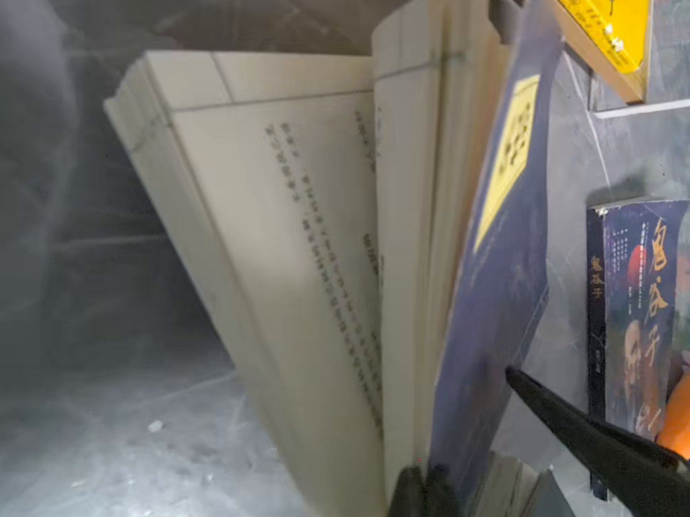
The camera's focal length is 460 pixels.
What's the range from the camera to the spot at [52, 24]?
11 cm from the camera.
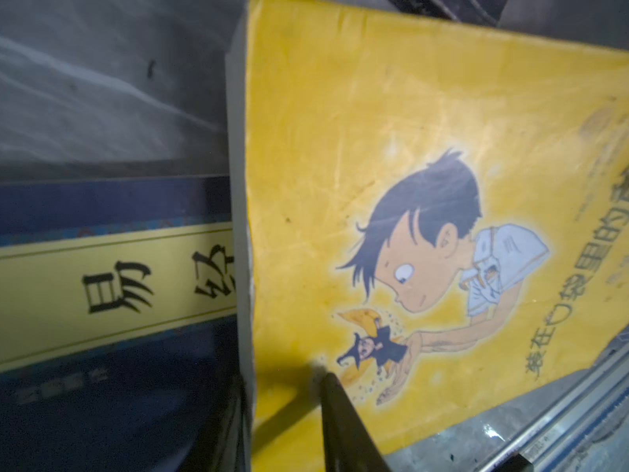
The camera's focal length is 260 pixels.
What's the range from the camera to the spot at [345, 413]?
7 cm from the camera.
